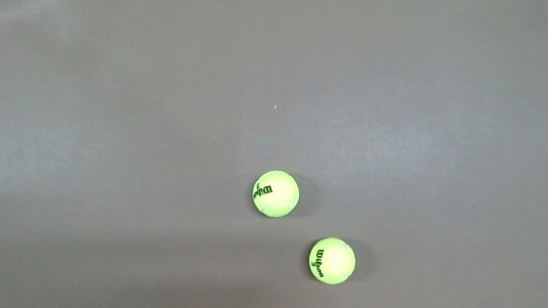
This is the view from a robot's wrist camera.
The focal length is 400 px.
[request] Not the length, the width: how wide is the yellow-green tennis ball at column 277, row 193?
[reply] Looks like 65 millimeters.
